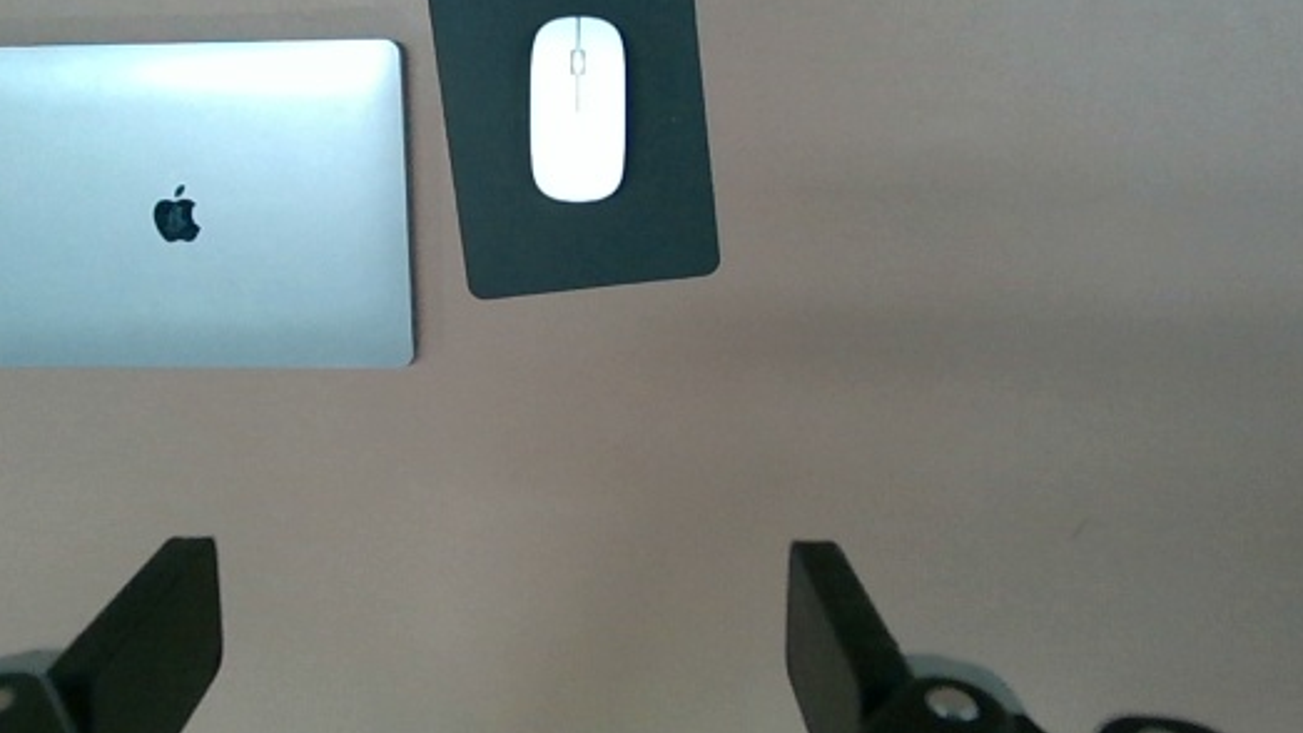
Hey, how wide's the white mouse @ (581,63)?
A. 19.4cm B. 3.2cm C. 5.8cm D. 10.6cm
C. 5.8cm
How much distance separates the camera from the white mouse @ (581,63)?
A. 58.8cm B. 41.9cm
A. 58.8cm
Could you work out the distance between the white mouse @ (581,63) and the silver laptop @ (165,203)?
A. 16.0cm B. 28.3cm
B. 28.3cm
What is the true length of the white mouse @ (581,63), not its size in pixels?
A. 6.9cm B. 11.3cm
B. 11.3cm
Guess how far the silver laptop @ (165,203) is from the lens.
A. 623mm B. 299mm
A. 623mm
